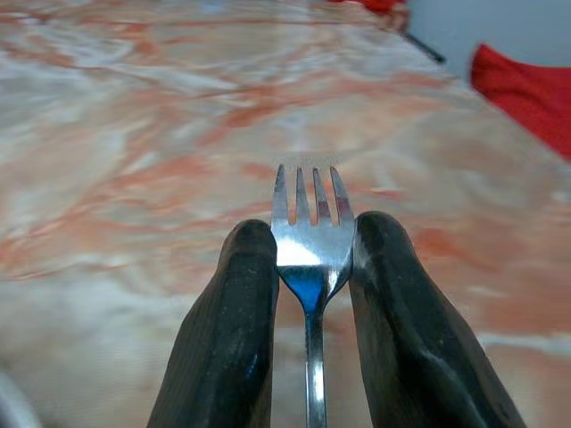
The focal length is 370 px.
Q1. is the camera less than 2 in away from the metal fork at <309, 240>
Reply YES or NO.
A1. NO

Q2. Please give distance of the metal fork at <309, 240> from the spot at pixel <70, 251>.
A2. 6.2 in

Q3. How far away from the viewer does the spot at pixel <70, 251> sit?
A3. 7.8 in

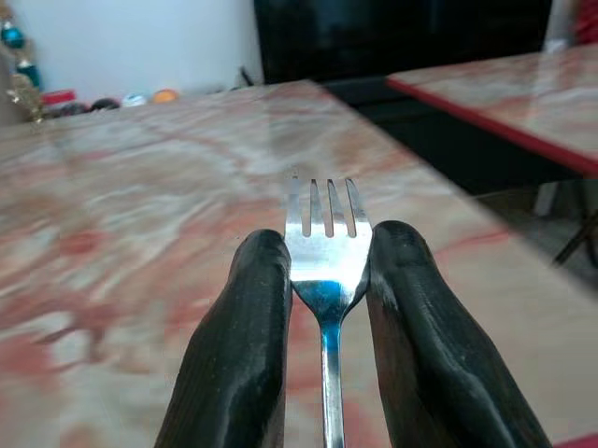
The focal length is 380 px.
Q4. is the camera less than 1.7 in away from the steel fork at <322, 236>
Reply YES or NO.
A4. NO

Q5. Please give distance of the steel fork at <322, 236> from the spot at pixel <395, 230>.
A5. 0.9 in

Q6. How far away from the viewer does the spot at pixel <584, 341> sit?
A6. 7.9 in

